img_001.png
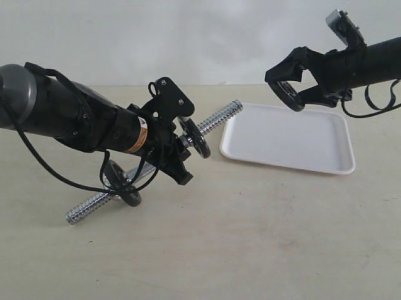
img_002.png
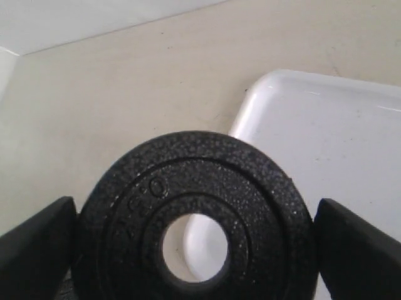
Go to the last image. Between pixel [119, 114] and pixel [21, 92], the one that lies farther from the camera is pixel [21, 92].
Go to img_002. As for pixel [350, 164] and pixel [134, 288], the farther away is pixel [350, 164].
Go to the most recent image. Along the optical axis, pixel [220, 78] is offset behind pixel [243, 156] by 0.232 meters.
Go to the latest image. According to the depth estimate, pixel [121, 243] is 0.104 meters from the camera.
